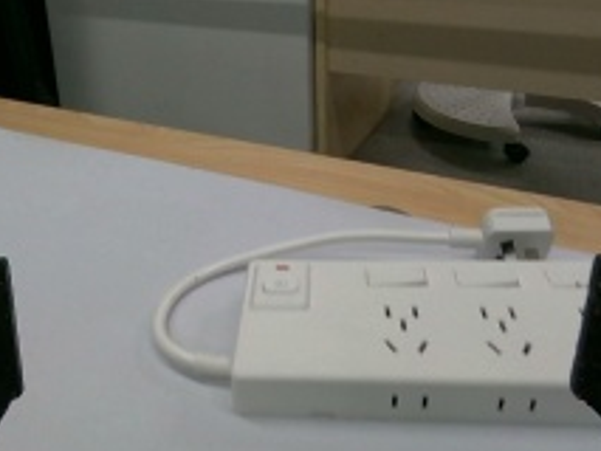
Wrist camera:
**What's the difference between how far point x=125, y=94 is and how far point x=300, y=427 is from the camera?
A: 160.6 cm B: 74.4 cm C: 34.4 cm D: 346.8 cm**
A: 160.6 cm

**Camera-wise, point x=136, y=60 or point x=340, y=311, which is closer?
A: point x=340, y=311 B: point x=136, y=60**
A: point x=340, y=311

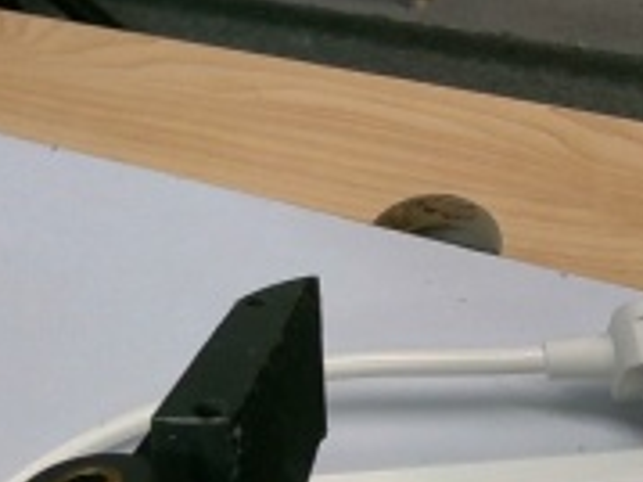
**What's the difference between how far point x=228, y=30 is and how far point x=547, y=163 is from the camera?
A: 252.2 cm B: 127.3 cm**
B: 127.3 cm

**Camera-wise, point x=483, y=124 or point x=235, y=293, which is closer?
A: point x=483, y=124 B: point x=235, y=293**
B: point x=235, y=293

